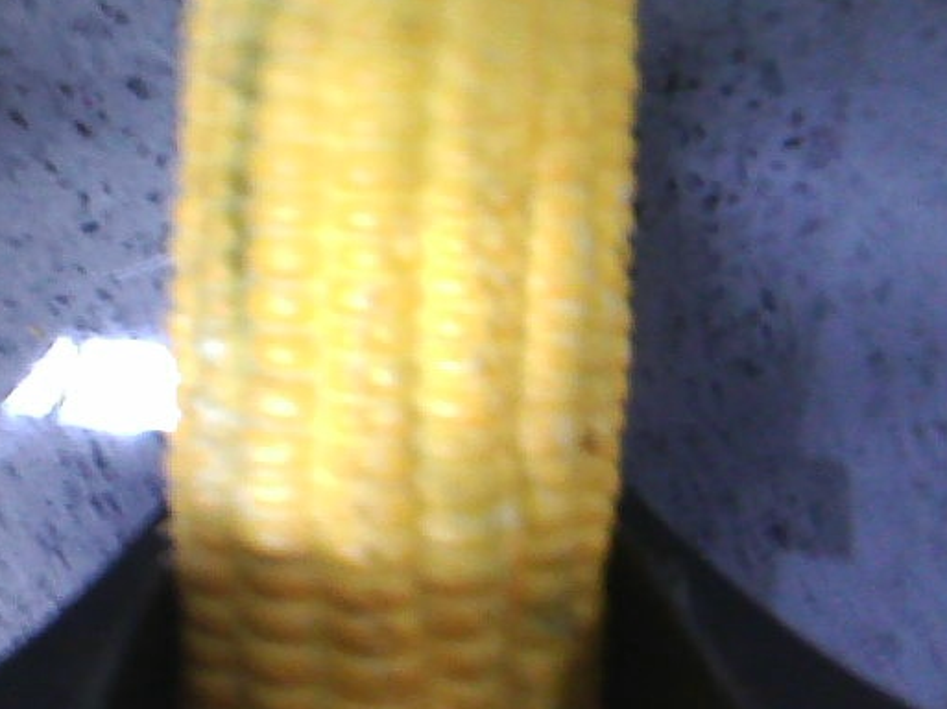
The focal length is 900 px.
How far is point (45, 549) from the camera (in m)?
0.136
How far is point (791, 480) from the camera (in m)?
0.124
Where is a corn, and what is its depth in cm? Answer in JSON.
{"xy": [403, 216], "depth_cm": 8.1}
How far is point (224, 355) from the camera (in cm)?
8.5
